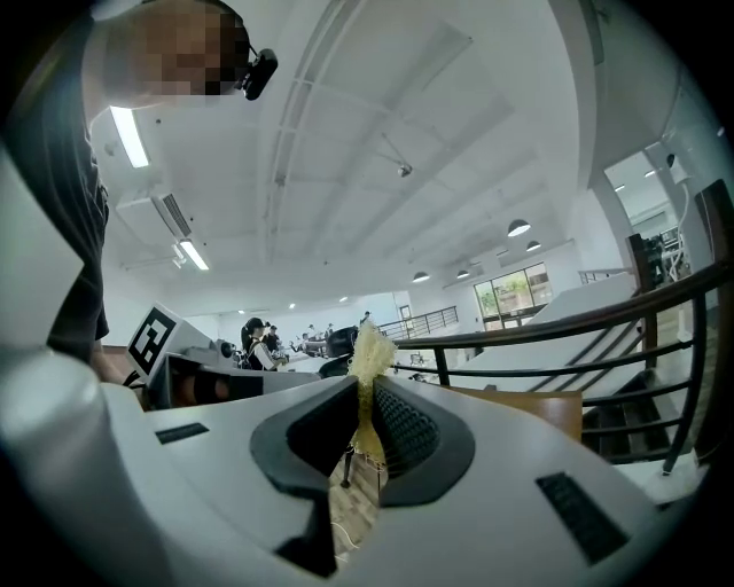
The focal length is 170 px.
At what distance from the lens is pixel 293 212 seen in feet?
10.390

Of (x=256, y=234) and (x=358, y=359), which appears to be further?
(x=256, y=234)

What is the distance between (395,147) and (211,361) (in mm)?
3227

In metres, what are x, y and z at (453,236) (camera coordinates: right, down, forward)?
(3.093, -1.863, 5.478)

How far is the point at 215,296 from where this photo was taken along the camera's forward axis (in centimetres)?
366.0

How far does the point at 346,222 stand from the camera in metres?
4.061

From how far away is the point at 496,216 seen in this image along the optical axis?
13.981 feet

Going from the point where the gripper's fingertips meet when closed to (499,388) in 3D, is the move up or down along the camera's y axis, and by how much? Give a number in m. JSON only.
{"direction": "down", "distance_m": 1.330}

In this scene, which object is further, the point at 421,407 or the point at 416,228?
the point at 416,228

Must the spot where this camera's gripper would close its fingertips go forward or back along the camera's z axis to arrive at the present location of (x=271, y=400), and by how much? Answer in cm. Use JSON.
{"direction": "back", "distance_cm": 4.3}

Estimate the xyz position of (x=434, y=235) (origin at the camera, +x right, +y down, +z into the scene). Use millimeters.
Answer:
(2255, -1779, 5253)

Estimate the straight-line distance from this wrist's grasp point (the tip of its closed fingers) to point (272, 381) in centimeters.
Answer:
6.6

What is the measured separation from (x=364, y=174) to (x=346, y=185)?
1.227 ft

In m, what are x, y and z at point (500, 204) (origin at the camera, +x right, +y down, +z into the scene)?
(3.797, -2.395, 3.785)

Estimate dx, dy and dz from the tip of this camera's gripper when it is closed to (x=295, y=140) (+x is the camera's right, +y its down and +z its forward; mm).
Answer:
(-842, -1880, 1511)

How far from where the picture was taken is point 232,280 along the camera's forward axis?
3969mm

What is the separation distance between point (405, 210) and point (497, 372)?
4002mm

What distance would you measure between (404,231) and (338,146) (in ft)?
10.458

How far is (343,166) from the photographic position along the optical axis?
2486mm

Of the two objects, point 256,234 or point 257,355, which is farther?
point 256,234

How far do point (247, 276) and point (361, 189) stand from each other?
3.719m

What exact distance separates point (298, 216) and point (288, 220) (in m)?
0.250

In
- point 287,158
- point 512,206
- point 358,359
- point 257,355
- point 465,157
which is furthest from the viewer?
point 512,206

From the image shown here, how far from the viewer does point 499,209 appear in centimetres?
397.5

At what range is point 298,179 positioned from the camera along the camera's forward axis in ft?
8.076

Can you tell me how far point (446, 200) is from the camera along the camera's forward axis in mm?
3741

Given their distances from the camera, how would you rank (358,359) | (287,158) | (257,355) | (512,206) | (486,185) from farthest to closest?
(512,206), (486,185), (287,158), (257,355), (358,359)
